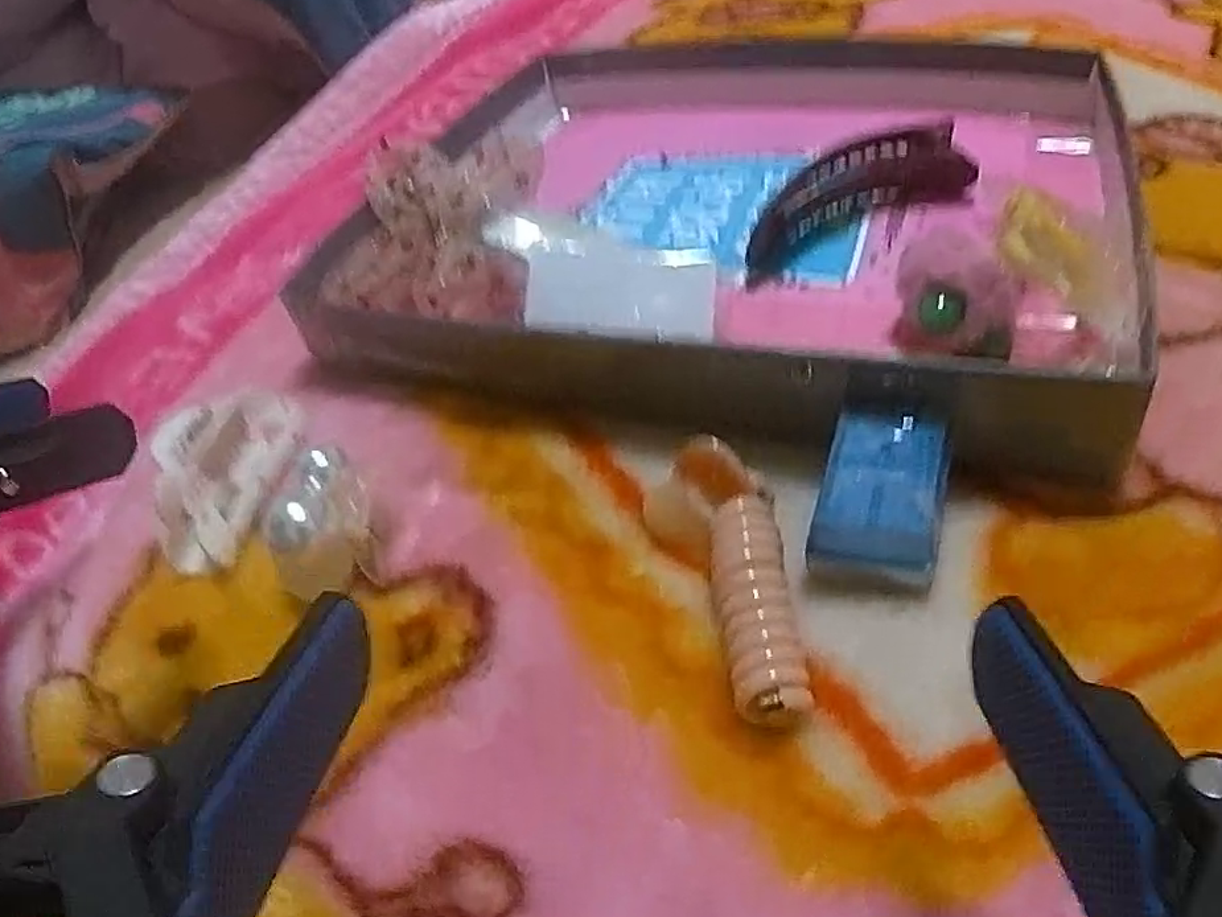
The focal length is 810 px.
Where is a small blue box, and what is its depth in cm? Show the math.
Pixel: (887, 471)
Edge pixels: (822, 486), (942, 505)
Apparent size = √((942 − 822)² + (505 − 486)²) = 121 px
Actual size ≈ 2.9 cm
Depth = focal length × actual size / apparent size = 810 × 2.9 / 121 = 19.4 cm
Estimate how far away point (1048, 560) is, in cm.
19.0
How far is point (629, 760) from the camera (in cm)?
17.0
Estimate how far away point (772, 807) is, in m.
0.156
